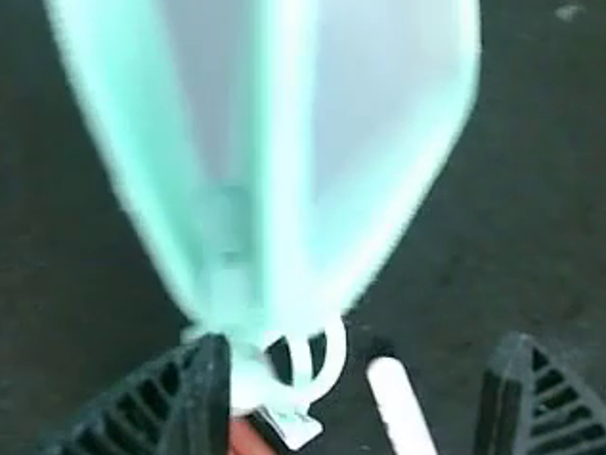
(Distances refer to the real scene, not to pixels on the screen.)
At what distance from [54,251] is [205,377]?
20.4cm

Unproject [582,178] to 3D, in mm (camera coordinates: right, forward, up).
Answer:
(105, 334, 18)

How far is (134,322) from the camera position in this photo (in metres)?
0.31

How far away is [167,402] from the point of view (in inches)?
4.64

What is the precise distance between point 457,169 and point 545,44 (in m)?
0.06

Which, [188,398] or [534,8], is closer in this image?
[188,398]

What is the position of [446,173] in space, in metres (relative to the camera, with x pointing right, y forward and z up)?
(0.053, 0.328, 0.020)

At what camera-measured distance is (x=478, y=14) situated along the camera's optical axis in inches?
13.50

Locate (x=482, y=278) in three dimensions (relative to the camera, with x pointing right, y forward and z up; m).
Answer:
(0.066, 0.322, -0.019)

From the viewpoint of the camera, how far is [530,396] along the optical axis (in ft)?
0.38

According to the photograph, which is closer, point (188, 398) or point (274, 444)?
point (188, 398)

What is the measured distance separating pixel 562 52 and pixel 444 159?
66 millimetres

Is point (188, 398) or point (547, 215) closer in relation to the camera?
point (188, 398)

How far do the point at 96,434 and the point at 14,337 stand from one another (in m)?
0.22

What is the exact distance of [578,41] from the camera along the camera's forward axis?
0.35 meters

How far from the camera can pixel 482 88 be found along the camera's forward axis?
1.106 ft

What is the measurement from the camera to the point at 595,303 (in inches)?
12.76

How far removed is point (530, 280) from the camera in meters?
0.32

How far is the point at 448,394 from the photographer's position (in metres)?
0.31

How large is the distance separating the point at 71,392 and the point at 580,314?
0.611 feet

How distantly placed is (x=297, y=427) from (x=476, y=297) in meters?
0.08
